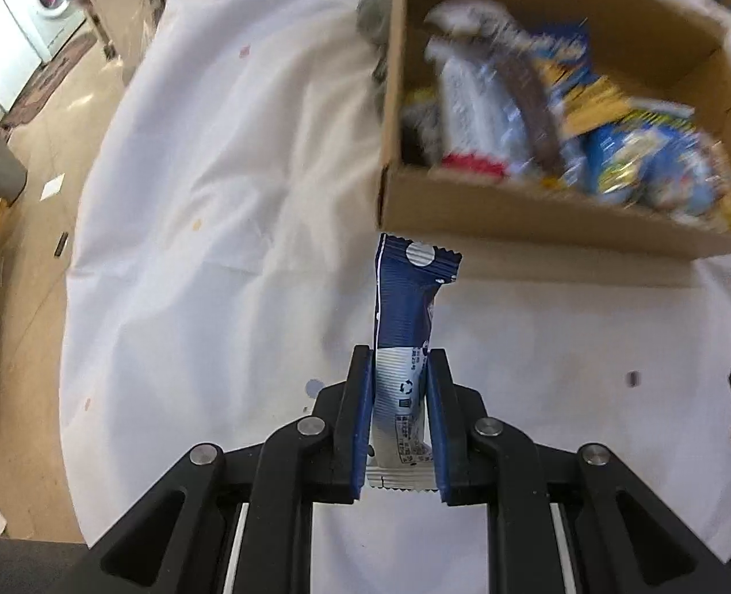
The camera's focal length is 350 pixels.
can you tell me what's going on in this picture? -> a black two-fingered gripper is holding a blue and white wrapped packet over a white-covered surface, with an open cardboard box of packaged items nearby.
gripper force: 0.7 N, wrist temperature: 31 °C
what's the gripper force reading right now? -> 0.7 N
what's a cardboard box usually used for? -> it's normally used for storing or carrying things.
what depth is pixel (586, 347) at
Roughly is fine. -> About 0.18 meters
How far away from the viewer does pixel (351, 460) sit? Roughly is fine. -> About 0.07 meters
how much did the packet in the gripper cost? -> i can't tell its price from the photo.
